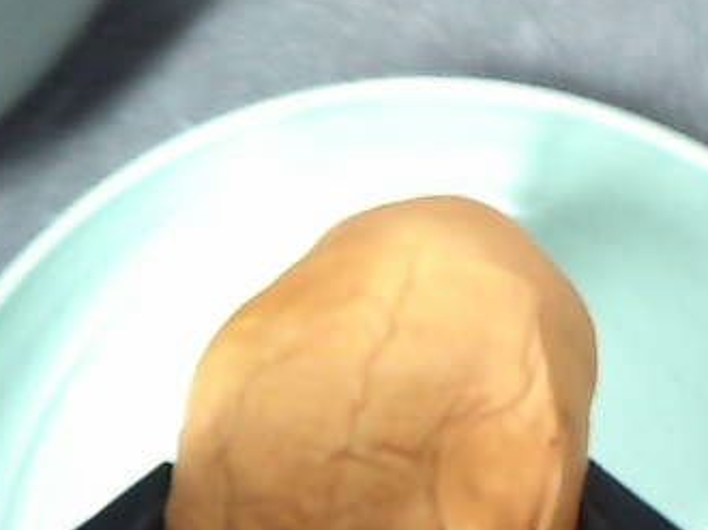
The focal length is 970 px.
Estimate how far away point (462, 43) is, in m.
0.21
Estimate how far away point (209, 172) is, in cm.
19.0
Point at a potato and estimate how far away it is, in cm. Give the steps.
Position in the image: (382, 460)
Edges: (174, 476), (576, 509)
Apparent span = √((576 - 174)² + (509 - 476)²) = 403 px
Real span ≈ 4.2 cm
Depth = focal length × real span / apparent span = 970 × 4.2 / 403 = 10.1 cm
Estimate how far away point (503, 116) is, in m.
0.18
